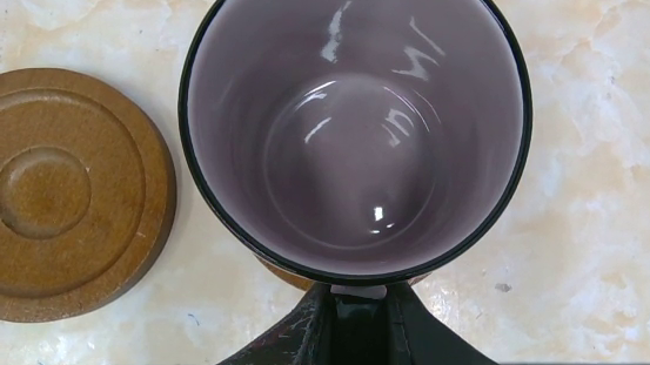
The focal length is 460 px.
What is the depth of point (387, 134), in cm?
15.3
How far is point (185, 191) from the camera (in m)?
0.21
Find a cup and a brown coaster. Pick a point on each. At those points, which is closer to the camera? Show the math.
Cup: pixel (356, 112), depth ≈ 15.2 cm
Brown coaster: pixel (87, 171), depth ≈ 19.7 cm
Compare the depths: 15.2 < 19.7
Closer to the camera: cup
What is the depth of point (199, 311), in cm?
20.1
